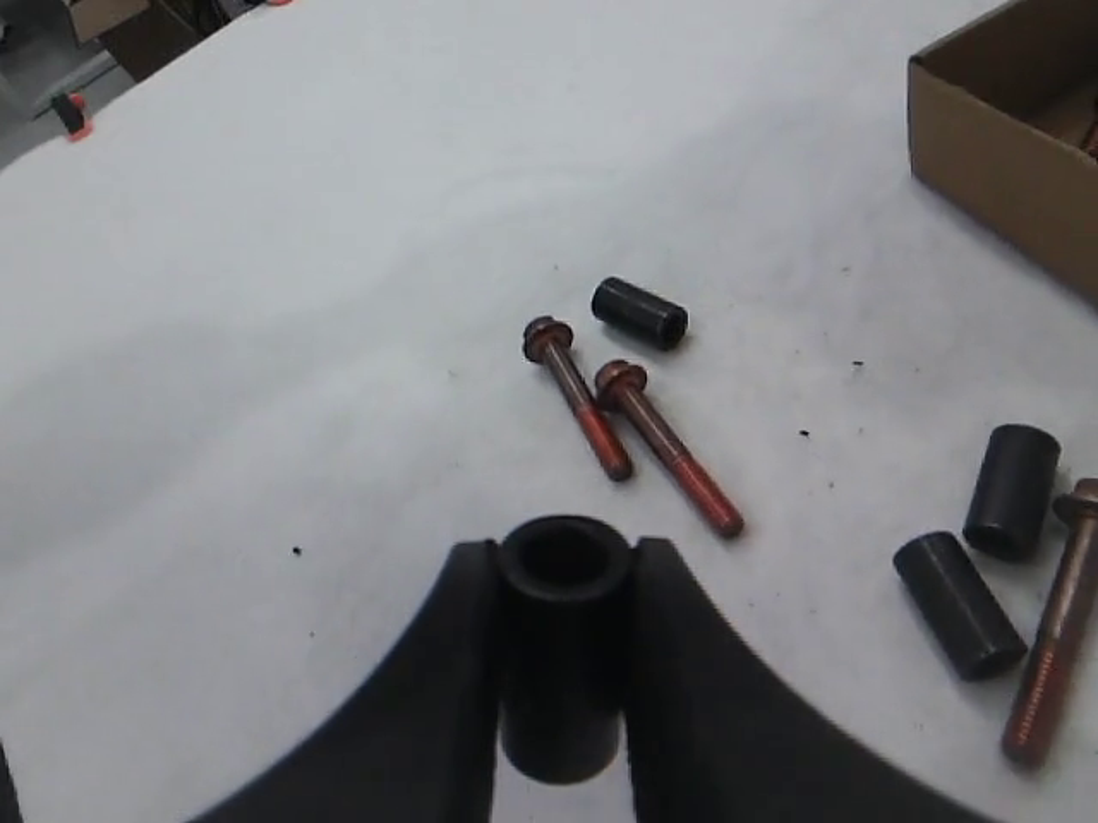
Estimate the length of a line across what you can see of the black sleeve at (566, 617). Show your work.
Real size ≈ 3.8 cm
Endpoints: (566, 516), (566, 784)
Apparent size = 784 - 516 = 268 px
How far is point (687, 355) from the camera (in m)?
0.31
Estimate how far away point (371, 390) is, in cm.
34.7
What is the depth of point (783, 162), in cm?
35.1
